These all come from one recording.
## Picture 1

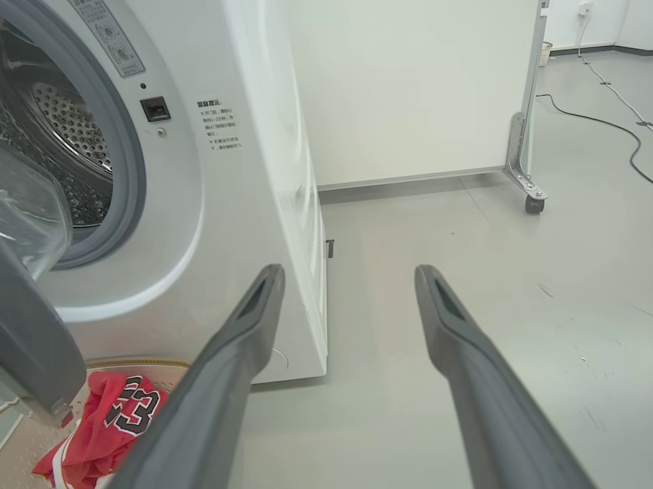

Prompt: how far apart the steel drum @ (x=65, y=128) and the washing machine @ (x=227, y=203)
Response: 496 millimetres

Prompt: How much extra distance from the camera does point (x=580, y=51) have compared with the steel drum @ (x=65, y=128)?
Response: 1646 millimetres

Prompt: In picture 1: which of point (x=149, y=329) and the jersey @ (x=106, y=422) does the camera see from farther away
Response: point (x=149, y=329)

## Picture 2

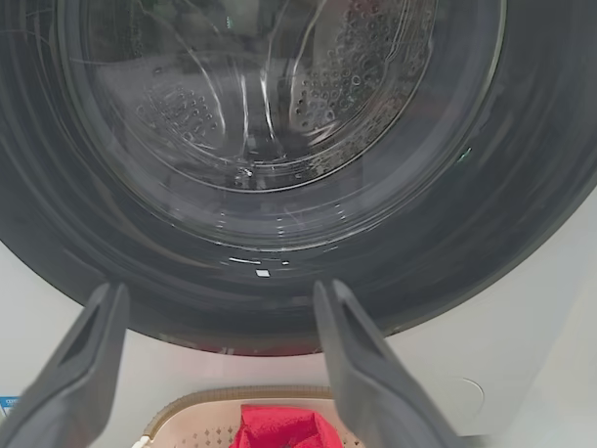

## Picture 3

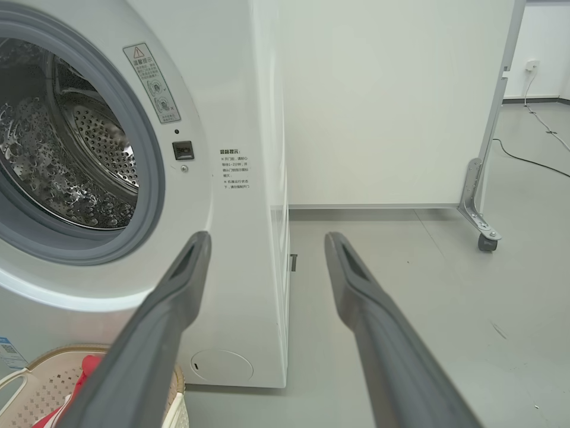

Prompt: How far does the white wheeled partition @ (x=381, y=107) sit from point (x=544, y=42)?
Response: 2499 millimetres

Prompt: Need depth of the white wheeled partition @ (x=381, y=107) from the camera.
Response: 776 millimetres

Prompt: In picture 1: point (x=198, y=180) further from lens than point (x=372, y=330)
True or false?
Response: false

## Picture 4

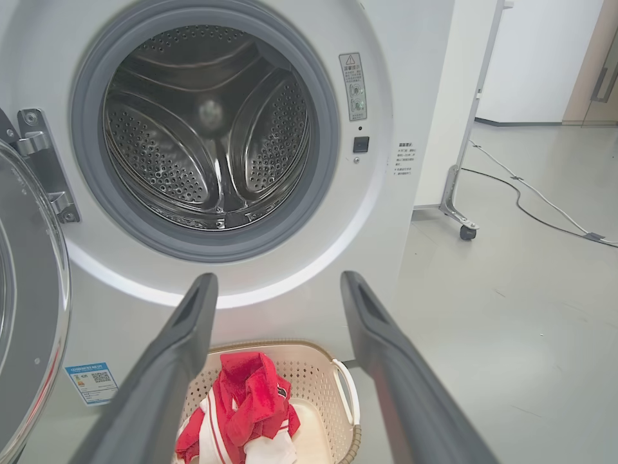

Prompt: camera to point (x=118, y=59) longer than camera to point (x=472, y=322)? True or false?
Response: false

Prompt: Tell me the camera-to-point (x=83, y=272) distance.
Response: 359 millimetres

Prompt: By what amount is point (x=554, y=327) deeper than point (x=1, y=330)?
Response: 539 millimetres

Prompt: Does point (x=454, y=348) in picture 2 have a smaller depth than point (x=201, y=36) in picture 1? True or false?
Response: false

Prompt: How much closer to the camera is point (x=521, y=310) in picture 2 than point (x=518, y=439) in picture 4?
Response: 76 millimetres

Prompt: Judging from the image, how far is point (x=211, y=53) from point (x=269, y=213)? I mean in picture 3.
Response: 159 millimetres

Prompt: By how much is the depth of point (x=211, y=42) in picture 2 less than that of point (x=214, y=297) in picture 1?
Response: 77 millimetres

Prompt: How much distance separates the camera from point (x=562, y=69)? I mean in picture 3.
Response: 2370 millimetres

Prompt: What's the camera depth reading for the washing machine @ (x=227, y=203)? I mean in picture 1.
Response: 323 millimetres

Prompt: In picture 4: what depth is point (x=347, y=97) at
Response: 365 millimetres

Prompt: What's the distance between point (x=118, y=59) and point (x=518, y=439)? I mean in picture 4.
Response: 762 millimetres

